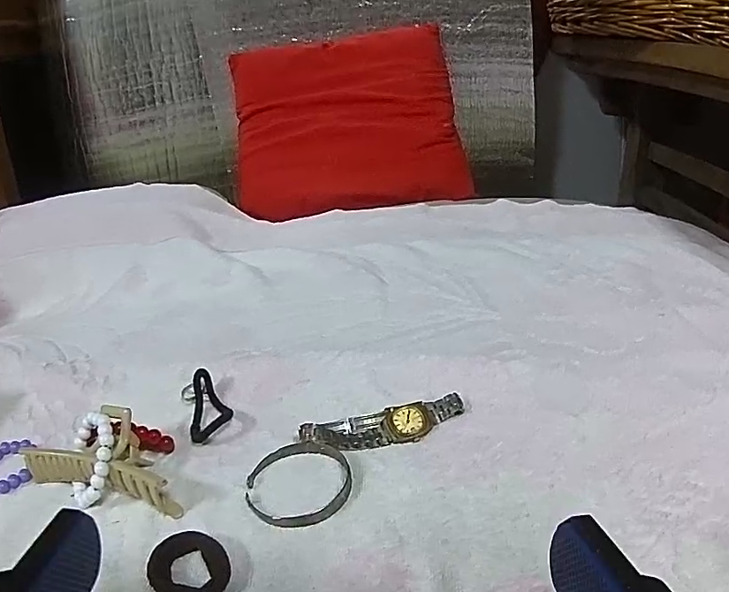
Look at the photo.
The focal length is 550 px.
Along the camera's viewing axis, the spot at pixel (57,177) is 104.6 centimeters out.
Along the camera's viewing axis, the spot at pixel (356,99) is 93.5 centimeters out.
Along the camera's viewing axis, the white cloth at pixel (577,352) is 39.1 centimeters out.
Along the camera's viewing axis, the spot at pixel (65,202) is 74.0 centimeters out.
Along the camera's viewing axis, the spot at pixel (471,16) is 97.5 centimeters out.
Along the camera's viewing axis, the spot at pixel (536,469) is 29.1 centimeters out.
